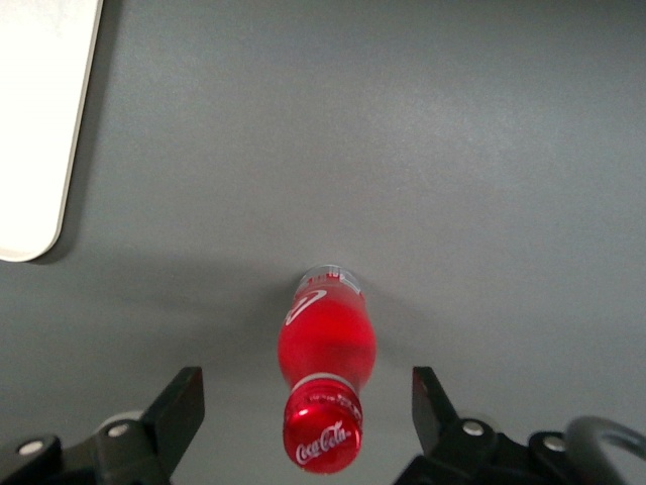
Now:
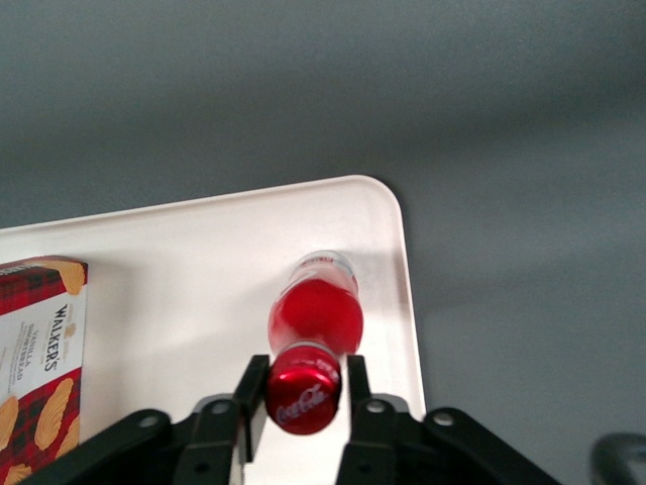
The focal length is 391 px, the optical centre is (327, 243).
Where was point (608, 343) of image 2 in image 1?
[280, 198]
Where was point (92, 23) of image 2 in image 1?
out of view
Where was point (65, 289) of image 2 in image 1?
out of view
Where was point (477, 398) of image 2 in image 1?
[132, 201]
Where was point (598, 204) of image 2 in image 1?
[321, 52]
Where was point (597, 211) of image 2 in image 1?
[317, 59]
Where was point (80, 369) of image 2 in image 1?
out of view
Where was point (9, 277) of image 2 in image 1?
out of view
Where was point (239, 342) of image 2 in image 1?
out of view
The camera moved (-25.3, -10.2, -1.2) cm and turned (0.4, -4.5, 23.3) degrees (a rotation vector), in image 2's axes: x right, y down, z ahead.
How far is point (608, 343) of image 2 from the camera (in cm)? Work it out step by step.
In image 1: (280, 198)
Lens distortion: small
With the camera's turn undone = (280, 198) rotated by (-0.4, 4.5, -23.3) degrees = (297, 217)
Shift in x = 297 - 608 = -311 px
Pixels from centre = 297 - 327 = -30 px
Depth = (focal length · move right - pixels from centre · move ahead) / shift = (391 · (-25.3) - (-30) · (-1.2)) / (-311) = (-9892.3 - 36) / (-311) = -9928.3 / (-311) = 31.9 cm
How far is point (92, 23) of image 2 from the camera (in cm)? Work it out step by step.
In image 1: out of view, so can't triangulate
Estimated depth ≈ 30.6 cm
